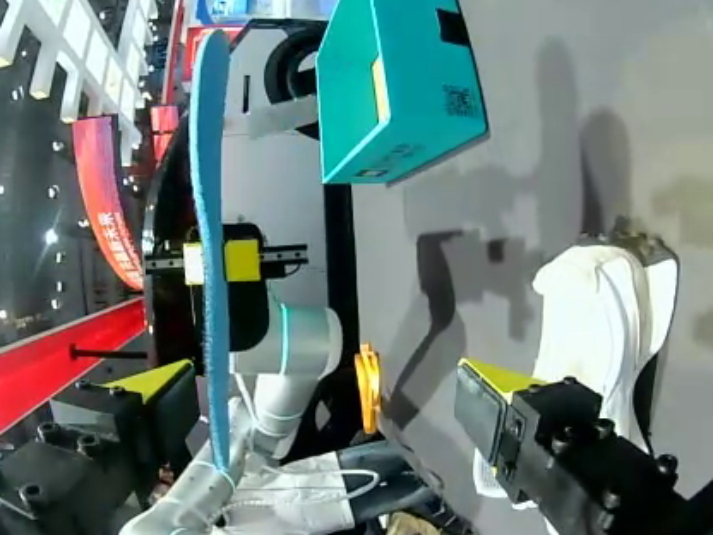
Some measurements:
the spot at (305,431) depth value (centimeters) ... 265
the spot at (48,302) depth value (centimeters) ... 499
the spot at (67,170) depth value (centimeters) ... 542
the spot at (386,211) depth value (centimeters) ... 79
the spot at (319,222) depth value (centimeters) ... 273
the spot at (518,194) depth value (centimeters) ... 39
